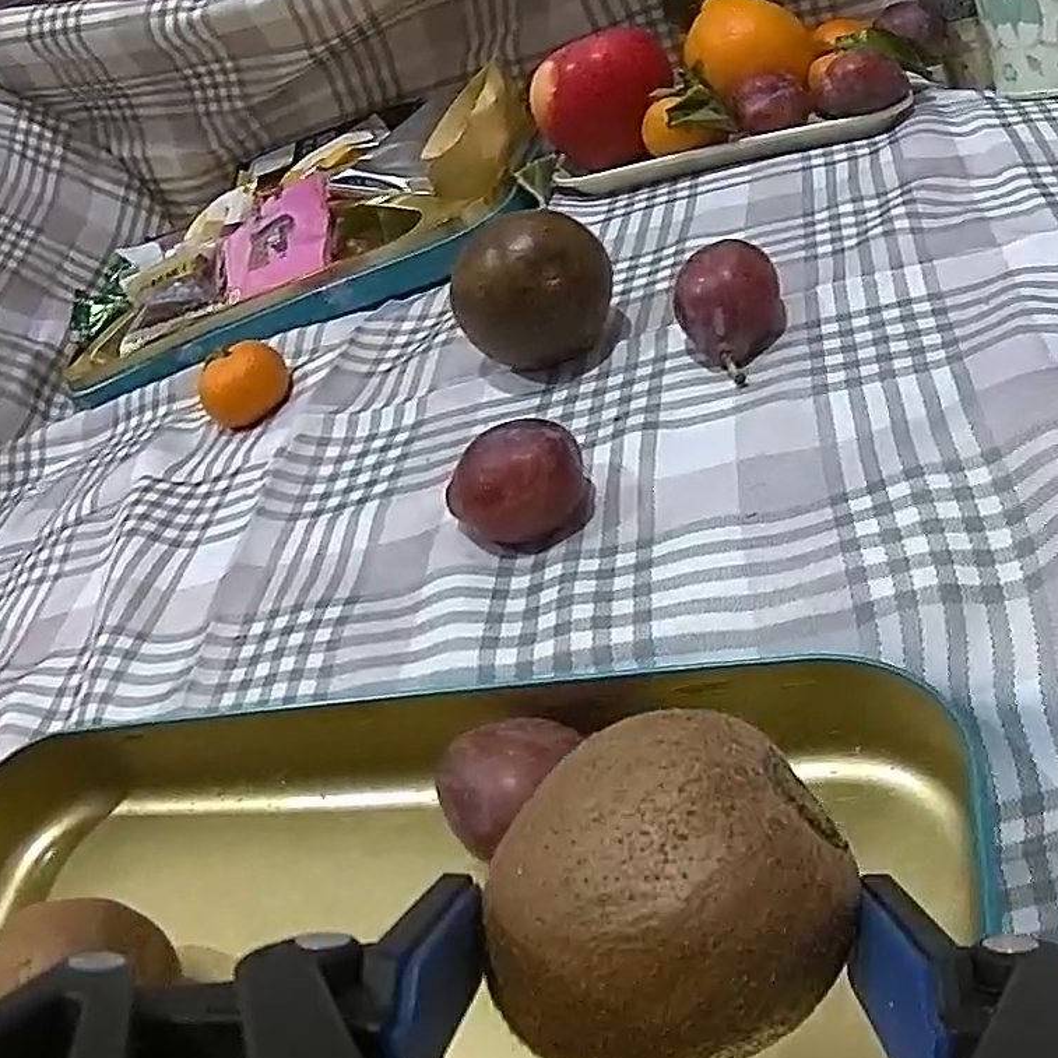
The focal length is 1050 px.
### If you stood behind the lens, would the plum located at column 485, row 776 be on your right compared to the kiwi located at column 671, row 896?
no

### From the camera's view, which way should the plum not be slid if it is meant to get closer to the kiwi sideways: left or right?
left

